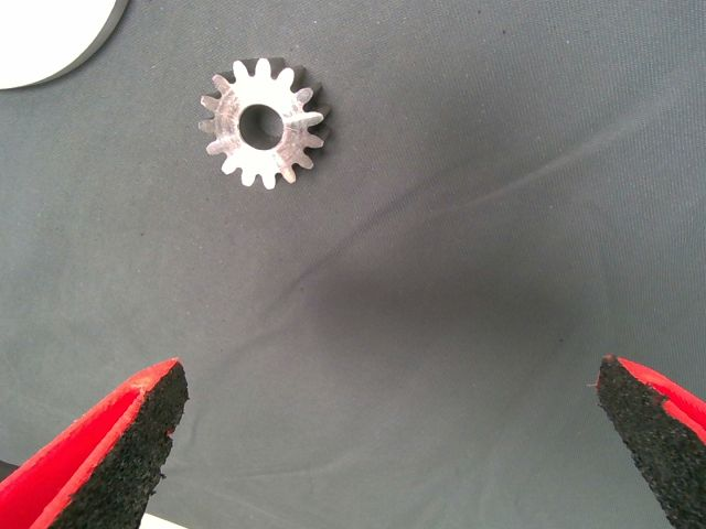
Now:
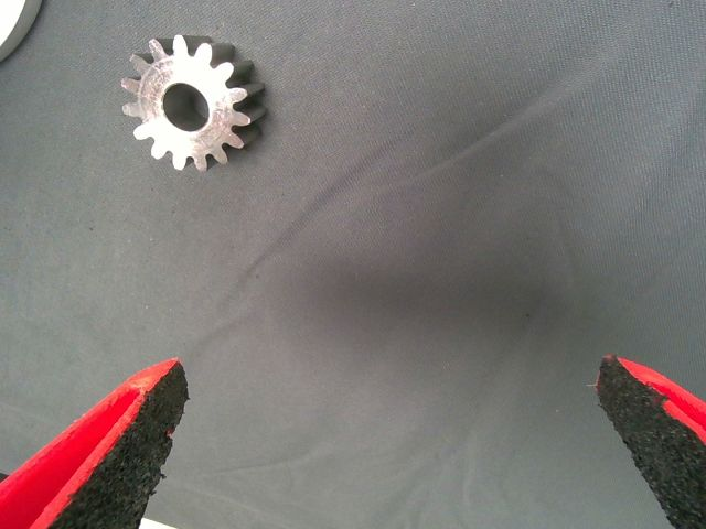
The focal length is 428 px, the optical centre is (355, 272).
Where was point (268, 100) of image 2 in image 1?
[333, 122]
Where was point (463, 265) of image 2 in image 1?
[504, 289]
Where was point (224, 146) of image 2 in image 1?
[294, 165]
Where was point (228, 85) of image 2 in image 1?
[305, 108]
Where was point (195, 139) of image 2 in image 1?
[267, 158]
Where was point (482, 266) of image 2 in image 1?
[522, 291]
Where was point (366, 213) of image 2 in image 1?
[416, 234]
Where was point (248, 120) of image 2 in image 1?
[321, 143]
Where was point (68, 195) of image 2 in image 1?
[123, 200]
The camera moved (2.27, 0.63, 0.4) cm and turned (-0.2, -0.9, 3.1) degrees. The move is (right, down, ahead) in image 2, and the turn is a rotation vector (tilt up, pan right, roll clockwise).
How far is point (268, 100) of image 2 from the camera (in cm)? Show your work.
In image 1: (333, 122)
Lens distortion: small
With the camera's turn undone = (333, 122) rotated by (0.2, 0.9, -3.1) degrees = (332, 122)
Shift in x = 332 - 268 = 64 px
Pixels from centre = 332 - 355 = -23 px
Depth = (focal length * move right - pixels from centre * move ahead) / shift = (428 * 2.27 - (-23) * 0.4) / 64 = (971.56 - (-9.2)) / 64 = 980.76 / 64 = 15.3 cm
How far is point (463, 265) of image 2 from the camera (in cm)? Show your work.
In image 1: (504, 289)
Lens distortion: small
With the camera's turn undone = (504, 289) rotated by (0.2, 0.9, -3.1) degrees = (512, 279)
Shift in x = 512 - 463 = 49 px
Pixels from centre = 512 - 355 = 157 px
Depth = (focal length * move right - pixels from centre * move ahead) / shift = (428 * 2.27 - 157 * 0.4) / 49 = (971.56 - 62.8) / 49 = 908.76 / 49 = 18.5 cm
